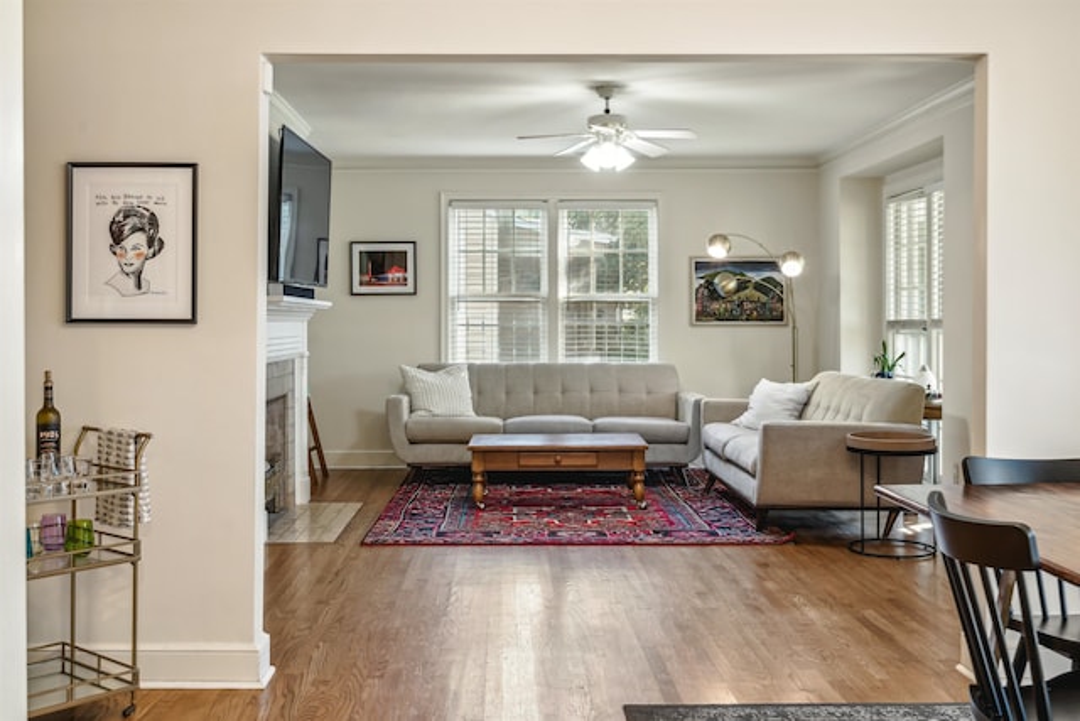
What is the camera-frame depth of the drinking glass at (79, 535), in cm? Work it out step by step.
Edge pixels: (79, 518), (79, 557)
Actual size across the view ≈ 11.6 cm
Size in pixels = 557 - 518 = 39 px
Focal length ≈ 950 px
Distance = focal length * actual size / size in pixels = 950 * 11.6 / 39 = 282.6 cm
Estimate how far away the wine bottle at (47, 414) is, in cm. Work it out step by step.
Edge pixels: (49, 370), (49, 455)
Actual size across the view ≈ 27.1 cm
Size in pixels = 455 - 370 = 85 px
Distance = focal length * actual size / size in pixels = 950 * 27.1 / 85 = 302.9 cm
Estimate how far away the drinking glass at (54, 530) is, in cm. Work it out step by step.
Edge pixels: (52, 513), (52, 551)
Actual size across the view ≈ 11.1 cm
Size in pixels = 551 - 513 = 38 px
Distance = focal length * actual size / size in pixels = 950 * 11.1 / 38 = 277.5 cm
